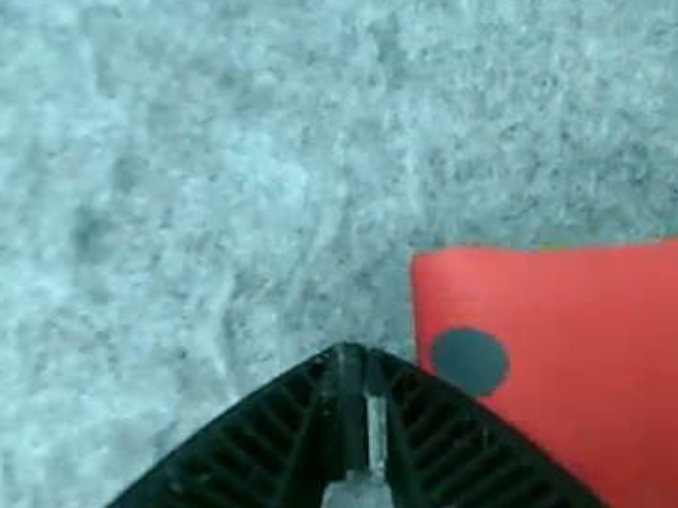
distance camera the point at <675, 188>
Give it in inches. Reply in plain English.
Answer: Its depth is about 4.7 inches.
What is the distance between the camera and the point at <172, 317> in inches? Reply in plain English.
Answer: I'd say 4.7 inches.
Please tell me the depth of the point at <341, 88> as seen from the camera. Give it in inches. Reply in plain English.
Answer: Close to 4.5 inches.
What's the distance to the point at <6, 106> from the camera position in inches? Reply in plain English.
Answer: I'd estimate 4.5 inches.
